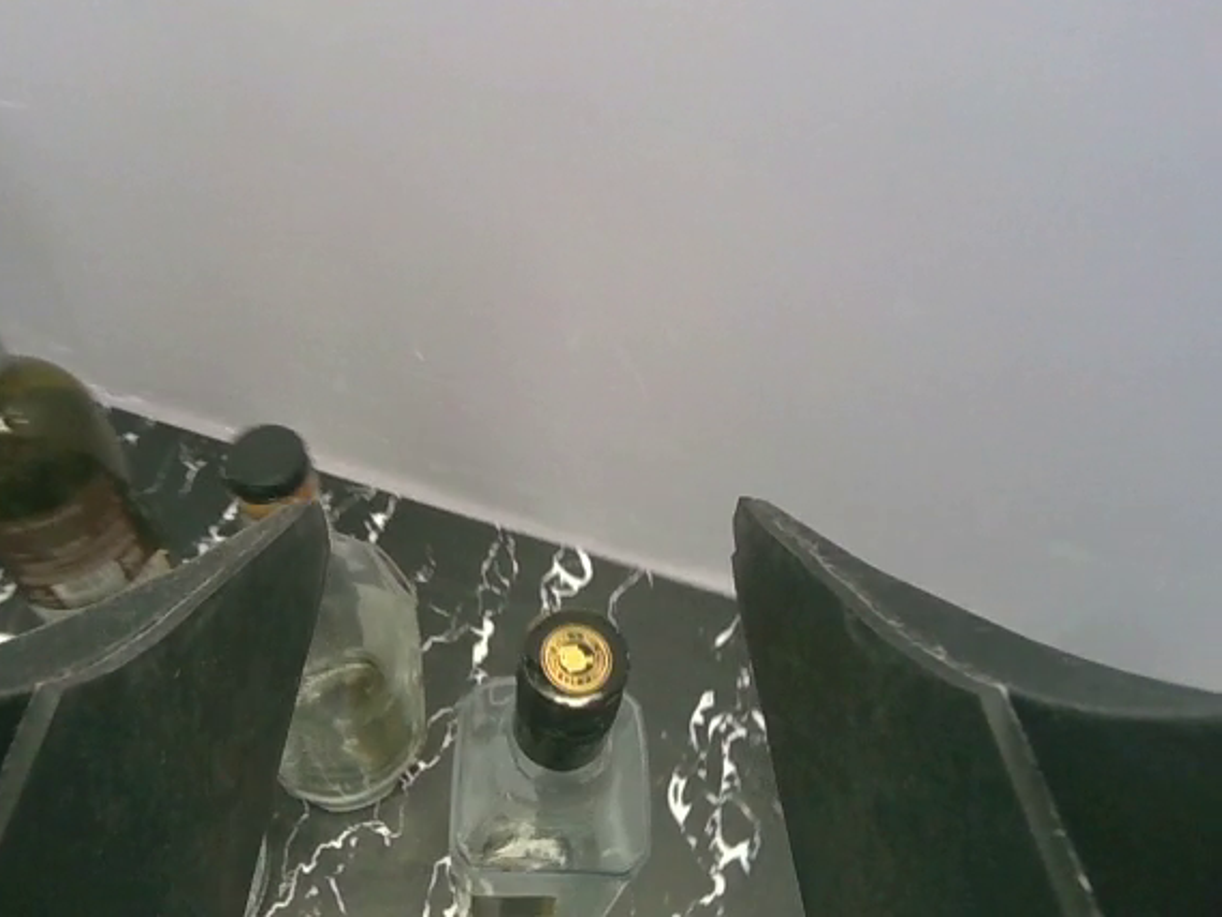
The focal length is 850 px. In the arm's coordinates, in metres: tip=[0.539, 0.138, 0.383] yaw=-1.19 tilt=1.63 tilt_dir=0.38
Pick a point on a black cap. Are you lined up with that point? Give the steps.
Black cap: pixel (574, 658)
Going straight down, the gripper lands at: (502, 817)
Gap right in the image ~ 0.016 m
Gap up in the image ~ 0.016 m
Image right, in the arm's axes = (cos(yaw), sin(yaw)) = (cos(-1.19), sin(-1.19)) = (0.372, -0.928)
Image up, in the arm's axes = (-sin(yaw), cos(yaw)) = (0.928, 0.372)
Move = gap right * image right + gap up * image up = 0.016 * (0.372, -0.928) + 0.016 * (0.928, 0.372) = (0.021, -0.009) m
New position = tip + move = (0.539, 0.138) + (0.021, -0.009) = (0.560, 0.129) m
Length of the move = sqrt(0.021**2 + (-0.009)**2) = 0.023 m
Lined up (within 0.02 m)? 0.023 >= 0.02, so no
